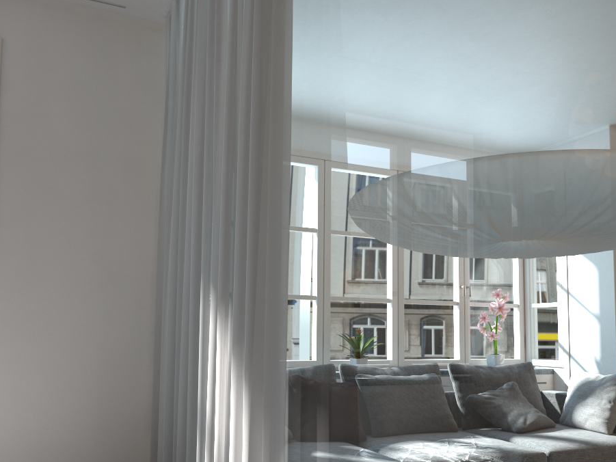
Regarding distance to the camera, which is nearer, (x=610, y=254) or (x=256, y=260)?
(x=610, y=254)

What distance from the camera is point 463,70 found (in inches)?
45.4

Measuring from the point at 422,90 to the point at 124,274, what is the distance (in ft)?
7.61

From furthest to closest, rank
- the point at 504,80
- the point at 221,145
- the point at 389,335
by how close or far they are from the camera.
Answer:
1. the point at 221,145
2. the point at 389,335
3. the point at 504,80

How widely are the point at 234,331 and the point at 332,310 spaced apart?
17.3 inches

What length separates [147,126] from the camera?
3362 millimetres

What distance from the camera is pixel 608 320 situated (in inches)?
32.0

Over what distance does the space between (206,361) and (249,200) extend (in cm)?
67

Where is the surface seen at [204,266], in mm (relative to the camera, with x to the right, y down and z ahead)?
(-383, 134, 2235)

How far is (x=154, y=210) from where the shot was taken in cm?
330

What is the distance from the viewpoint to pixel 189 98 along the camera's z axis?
2.80 meters

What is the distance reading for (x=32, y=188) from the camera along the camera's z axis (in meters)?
3.06

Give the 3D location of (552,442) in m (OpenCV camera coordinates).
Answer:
(0.36, 0.31, 0.87)

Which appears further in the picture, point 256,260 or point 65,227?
point 65,227

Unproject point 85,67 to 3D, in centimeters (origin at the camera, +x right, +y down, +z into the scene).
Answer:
(-117, -86, 327)

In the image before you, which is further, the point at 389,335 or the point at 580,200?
the point at 389,335

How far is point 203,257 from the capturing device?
225cm

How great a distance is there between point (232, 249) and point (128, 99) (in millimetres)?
1604

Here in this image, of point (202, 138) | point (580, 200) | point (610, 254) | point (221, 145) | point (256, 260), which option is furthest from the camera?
point (202, 138)

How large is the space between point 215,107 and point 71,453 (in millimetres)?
1882

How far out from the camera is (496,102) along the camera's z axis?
106 centimetres

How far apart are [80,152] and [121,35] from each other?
0.70 metres

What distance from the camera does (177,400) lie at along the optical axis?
2.60 metres
